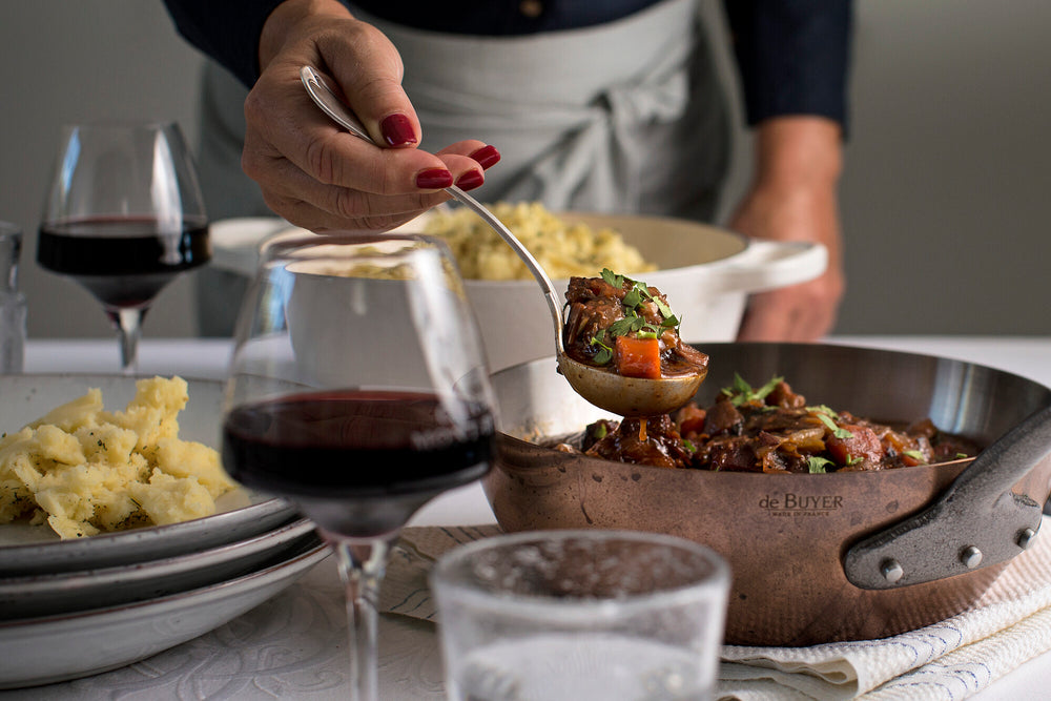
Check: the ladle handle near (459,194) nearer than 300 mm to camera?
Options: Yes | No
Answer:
No
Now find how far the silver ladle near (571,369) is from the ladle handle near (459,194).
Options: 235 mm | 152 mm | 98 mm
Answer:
98 mm
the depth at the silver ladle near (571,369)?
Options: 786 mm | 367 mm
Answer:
786 mm
